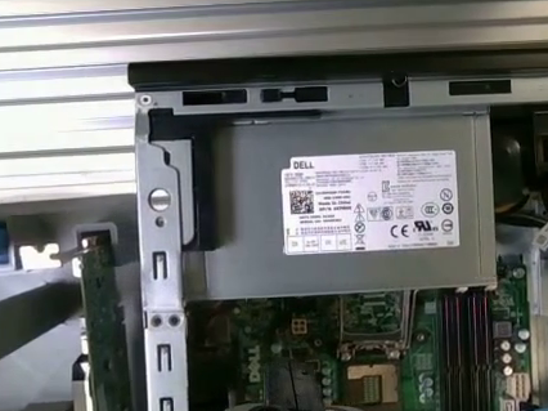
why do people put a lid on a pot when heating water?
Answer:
It traps heat and steam, so the water boils faster.
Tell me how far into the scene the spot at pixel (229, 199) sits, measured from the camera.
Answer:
0.222 meters
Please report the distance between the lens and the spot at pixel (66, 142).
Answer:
0.372 meters
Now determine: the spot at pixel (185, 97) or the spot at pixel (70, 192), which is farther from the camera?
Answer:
the spot at pixel (70, 192)
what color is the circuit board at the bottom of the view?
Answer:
It's green.
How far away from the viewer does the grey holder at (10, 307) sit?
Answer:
0.285 meters
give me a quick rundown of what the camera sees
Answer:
It's a view into an open Dell computer, with a grey power supply held in a metal bracket frame. Part of a green motherboard with memory slots shows below it. A ridged silvery surface runs along the top and upper left.
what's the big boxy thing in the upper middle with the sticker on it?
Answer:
Dell power supply unit
